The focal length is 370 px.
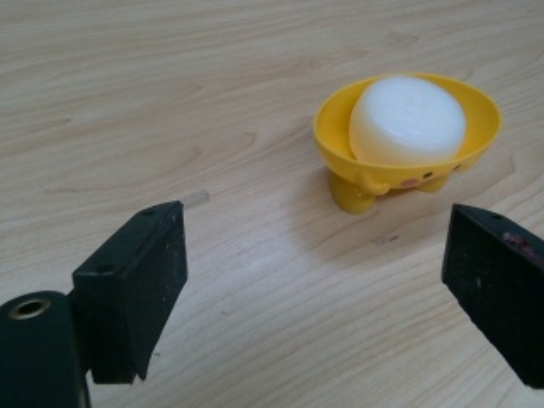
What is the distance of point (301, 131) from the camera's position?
28.0 cm

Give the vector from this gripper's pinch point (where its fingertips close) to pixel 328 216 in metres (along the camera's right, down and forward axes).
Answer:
(0.025, 0.001, 0.127)

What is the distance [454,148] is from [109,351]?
201 millimetres

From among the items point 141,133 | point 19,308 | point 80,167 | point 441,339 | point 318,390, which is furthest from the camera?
point 141,133

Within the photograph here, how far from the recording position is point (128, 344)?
0.221 ft

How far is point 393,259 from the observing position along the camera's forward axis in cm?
22.9

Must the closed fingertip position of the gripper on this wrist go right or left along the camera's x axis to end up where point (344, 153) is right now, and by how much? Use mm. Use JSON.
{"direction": "right", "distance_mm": 33}

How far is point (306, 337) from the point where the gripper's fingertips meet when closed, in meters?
0.107

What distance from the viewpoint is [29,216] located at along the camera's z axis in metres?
0.218

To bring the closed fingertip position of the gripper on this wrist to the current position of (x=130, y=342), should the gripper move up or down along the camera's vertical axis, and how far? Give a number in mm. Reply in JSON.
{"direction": "down", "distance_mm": 18}

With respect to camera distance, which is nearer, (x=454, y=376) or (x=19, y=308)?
(x=19, y=308)

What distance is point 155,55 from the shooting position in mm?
310

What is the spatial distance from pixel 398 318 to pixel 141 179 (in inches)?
7.07

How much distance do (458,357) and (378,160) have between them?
11.8 centimetres

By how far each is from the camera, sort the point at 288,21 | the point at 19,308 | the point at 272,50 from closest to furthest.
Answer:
the point at 19,308 < the point at 272,50 < the point at 288,21

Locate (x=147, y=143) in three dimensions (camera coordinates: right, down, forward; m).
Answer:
(-0.087, -0.042, 0.258)

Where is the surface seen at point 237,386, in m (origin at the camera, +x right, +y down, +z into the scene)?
(-0.017, 0.090, 0.182)

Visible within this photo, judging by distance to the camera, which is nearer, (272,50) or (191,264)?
(191,264)

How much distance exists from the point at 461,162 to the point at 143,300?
0.632 feet

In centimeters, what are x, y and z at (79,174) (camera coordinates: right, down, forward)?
(-12.4, -1.9, 23.8)

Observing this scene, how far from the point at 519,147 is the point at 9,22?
437mm

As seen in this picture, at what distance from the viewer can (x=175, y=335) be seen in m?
0.192

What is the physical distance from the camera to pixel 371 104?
21.3 centimetres

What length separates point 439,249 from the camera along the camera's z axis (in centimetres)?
23.6

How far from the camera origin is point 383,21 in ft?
1.245

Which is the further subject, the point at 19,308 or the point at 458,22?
the point at 458,22

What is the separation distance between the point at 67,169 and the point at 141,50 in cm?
13.2
